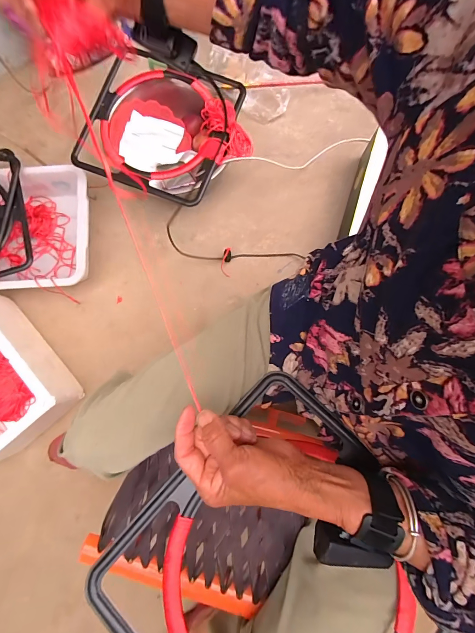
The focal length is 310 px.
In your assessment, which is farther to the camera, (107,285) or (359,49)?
(107,285)

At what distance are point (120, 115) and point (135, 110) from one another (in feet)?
0.143

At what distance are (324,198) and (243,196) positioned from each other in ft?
0.705

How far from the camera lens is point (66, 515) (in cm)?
82.7

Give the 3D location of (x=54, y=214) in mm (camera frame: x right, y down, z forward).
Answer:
(-492, -274, 840)

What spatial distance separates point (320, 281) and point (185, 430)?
249 mm

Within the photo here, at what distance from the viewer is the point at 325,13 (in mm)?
257

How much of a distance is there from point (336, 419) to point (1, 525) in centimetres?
97.9

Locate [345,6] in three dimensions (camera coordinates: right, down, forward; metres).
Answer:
(0.085, -0.244, 0.246)

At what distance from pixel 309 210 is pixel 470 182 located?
680mm

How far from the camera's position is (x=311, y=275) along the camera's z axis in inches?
16.97

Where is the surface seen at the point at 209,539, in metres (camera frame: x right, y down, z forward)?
(-0.039, 0.310, 0.435)

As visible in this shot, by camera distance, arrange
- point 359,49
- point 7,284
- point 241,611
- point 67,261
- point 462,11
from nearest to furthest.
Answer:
point 462,11, point 359,49, point 241,611, point 7,284, point 67,261

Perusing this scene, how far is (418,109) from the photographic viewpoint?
206mm

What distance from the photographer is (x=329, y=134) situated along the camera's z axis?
84.7 centimetres

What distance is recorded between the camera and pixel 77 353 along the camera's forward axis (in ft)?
2.596

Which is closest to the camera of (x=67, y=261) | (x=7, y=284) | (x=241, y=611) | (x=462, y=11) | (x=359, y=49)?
(x=462, y=11)

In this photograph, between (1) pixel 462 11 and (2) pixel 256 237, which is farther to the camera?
(2) pixel 256 237

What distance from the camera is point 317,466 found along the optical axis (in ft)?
0.947

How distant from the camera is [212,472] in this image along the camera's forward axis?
0.280m

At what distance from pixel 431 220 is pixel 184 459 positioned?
10.68 inches

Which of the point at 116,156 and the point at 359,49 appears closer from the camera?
the point at 359,49

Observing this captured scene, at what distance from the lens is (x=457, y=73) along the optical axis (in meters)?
0.179
